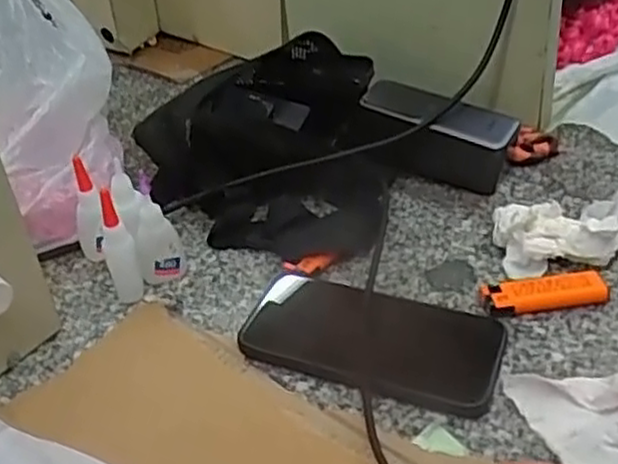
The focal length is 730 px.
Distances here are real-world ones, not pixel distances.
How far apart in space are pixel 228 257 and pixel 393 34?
314 mm

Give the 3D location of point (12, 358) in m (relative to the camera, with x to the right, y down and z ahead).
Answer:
(-0.204, 0.087, 0.494)

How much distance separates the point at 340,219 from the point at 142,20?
535 millimetres

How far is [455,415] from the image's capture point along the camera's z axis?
44.1 centimetres

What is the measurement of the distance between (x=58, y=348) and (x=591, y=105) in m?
0.52

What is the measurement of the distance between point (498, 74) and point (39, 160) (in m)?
0.41

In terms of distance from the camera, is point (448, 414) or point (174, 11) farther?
point (174, 11)

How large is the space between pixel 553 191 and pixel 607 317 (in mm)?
157

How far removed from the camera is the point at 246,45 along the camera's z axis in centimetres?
90.2

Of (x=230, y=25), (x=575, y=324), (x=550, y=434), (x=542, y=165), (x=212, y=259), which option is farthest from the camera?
(x=230, y=25)

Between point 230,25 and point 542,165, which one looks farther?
point 230,25

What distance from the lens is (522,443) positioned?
424 millimetres

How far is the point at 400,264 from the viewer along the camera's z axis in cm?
56.1

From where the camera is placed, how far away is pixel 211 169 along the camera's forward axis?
60.8cm

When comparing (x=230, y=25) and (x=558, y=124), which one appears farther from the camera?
(x=230, y=25)

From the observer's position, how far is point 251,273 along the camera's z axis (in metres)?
0.56

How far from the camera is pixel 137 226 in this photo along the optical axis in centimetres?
53.7

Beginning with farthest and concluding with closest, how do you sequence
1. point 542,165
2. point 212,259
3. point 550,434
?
point 542,165, point 212,259, point 550,434

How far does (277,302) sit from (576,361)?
19.7 centimetres

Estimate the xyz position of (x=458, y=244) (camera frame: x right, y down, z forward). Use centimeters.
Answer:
(11.5, 0.9, 57.4)

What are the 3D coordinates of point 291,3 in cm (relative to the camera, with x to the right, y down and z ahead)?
(-2.0, -25.7, 81.3)

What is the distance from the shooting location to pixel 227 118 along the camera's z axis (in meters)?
0.61

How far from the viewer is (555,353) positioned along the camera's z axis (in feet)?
1.56
